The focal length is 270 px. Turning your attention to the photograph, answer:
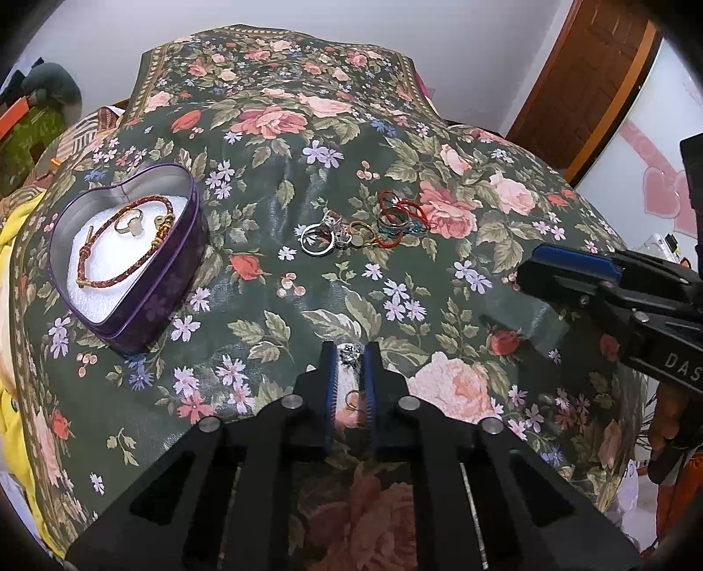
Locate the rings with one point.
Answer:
[317,240]

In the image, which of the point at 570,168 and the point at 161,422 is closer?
the point at 161,422

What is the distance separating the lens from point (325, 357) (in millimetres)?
106

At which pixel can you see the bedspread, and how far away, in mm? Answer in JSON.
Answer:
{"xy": [281, 281], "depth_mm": 138}

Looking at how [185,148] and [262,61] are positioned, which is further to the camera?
[262,61]

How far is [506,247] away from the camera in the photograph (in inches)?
6.93

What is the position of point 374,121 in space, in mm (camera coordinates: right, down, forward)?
(19, -141, 205)

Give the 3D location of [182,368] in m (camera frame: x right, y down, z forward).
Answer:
(-0.077, 0.038, 0.100)

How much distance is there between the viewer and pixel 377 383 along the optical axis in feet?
0.300

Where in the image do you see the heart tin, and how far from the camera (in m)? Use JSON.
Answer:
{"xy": [132, 308], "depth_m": 0.084}

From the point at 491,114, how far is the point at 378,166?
2194 millimetres

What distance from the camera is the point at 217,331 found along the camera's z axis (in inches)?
4.51

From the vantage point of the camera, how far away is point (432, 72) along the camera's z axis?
126.7 centimetres

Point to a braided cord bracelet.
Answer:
(128, 259)

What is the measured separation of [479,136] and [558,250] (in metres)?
0.210

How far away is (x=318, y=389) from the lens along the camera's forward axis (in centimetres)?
8.7

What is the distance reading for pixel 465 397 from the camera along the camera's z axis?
12.3 cm

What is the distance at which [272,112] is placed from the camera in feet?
0.616

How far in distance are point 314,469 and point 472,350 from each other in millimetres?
106

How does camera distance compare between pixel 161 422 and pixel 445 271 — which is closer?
pixel 161 422

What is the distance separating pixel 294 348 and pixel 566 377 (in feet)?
0.533
